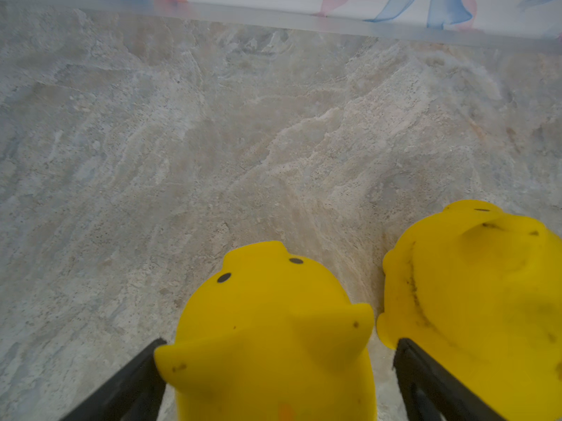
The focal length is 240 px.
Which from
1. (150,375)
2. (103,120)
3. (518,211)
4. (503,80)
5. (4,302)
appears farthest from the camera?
(503,80)

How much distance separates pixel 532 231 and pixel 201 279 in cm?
19.3

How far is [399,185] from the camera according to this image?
221 millimetres

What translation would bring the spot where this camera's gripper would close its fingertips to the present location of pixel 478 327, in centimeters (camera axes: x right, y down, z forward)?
(9.4, 0.1, 1.6)

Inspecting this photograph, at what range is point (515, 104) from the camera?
0.862ft

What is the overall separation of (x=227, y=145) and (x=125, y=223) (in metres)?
0.10

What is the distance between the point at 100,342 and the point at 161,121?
0.541ft

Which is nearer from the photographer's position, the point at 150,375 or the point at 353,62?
the point at 150,375

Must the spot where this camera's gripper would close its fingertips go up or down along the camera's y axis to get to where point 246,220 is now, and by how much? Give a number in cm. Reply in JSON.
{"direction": "up", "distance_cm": 4.4}

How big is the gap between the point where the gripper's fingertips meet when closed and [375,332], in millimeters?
127

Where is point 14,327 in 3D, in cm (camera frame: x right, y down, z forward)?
(-18.2, 7.5, 16.1)

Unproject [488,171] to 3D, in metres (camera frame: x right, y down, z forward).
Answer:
(0.211, -0.037, 0.238)

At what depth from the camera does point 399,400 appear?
179mm

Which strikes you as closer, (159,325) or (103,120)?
(159,325)

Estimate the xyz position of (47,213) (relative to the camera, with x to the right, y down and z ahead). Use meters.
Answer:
(-0.175, 0.002, 0.179)

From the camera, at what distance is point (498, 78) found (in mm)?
268

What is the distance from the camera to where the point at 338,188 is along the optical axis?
212 millimetres

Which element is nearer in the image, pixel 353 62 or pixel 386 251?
pixel 386 251

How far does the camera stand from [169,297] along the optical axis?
17.6 centimetres

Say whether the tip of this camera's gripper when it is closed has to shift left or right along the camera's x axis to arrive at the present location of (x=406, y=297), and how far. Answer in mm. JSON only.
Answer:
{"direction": "right", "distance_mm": 75}

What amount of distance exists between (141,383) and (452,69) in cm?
36.0

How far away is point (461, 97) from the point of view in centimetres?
25.4

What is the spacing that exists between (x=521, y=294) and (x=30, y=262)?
0.979ft

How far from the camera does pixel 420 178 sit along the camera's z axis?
0.23 metres

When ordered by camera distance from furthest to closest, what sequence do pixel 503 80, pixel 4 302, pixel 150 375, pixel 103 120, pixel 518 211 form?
pixel 503 80 > pixel 518 211 > pixel 103 120 > pixel 4 302 > pixel 150 375

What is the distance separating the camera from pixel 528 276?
0.348 ft

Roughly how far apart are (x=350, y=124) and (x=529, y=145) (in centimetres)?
20.3
